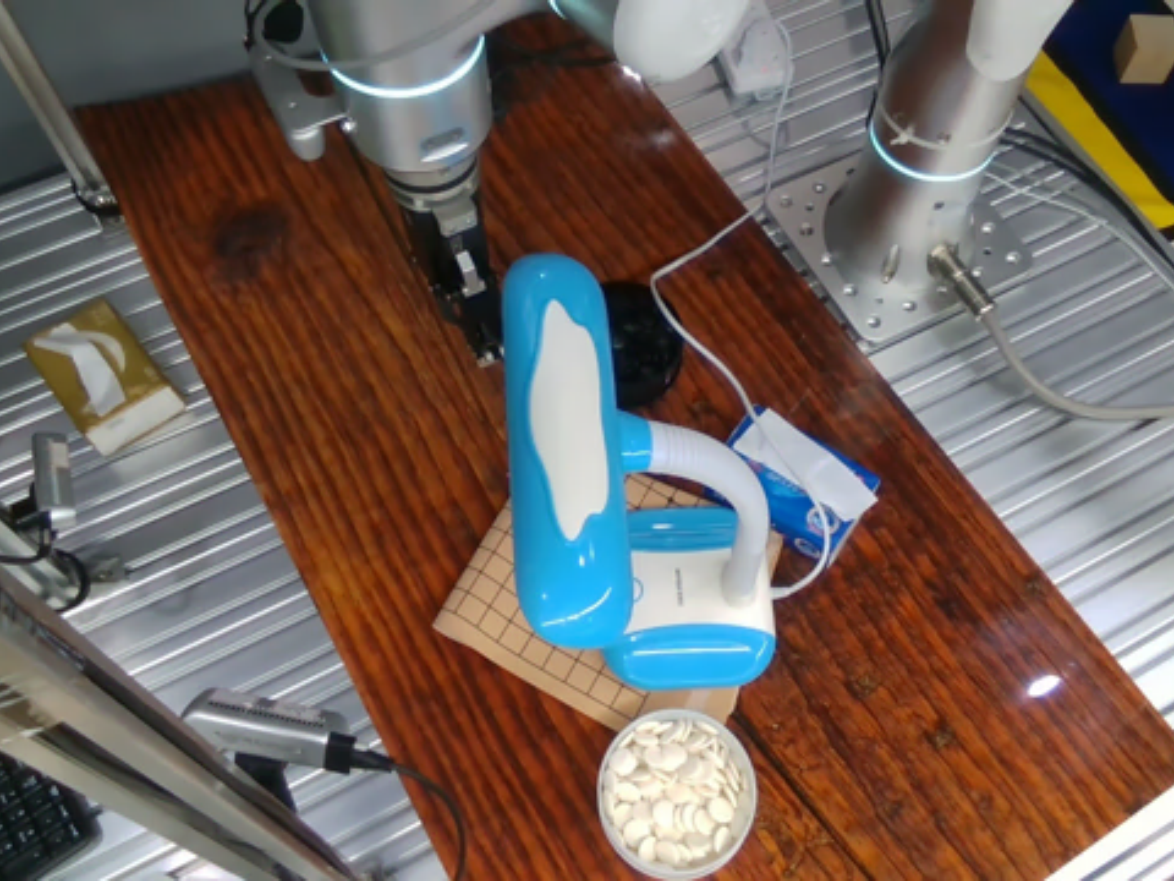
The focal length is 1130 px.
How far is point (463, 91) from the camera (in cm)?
70.2
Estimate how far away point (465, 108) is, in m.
0.714
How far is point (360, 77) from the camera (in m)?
0.669
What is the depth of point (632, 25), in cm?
61.5
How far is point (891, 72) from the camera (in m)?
1.036
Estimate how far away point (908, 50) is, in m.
0.999
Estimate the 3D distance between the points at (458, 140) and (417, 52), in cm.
8.3
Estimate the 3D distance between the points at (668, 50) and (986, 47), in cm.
41.0
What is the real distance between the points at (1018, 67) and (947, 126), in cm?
7.8
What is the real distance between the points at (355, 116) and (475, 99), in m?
0.076
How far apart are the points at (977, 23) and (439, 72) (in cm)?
46.6
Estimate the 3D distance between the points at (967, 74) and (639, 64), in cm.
43.7
